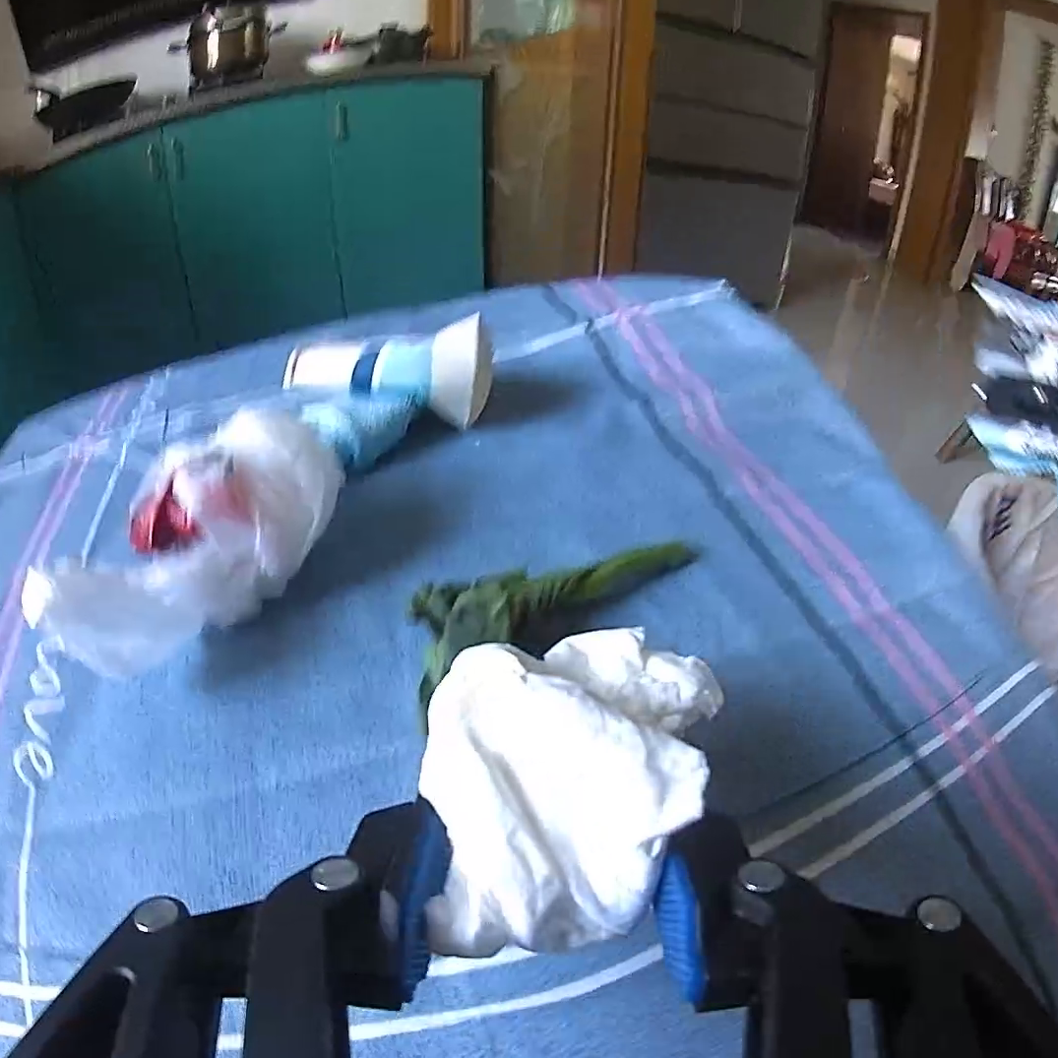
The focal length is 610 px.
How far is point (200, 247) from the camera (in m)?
1.164
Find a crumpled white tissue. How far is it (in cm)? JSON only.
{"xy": [570, 777], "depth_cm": 9.7}
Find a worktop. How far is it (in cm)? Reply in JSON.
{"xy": [275, 768], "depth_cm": 16.3}
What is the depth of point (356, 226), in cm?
133.5
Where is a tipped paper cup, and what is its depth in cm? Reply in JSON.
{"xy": [412, 369], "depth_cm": 24.9}
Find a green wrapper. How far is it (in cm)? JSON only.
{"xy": [530, 595], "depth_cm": 18.5}
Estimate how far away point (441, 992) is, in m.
0.123
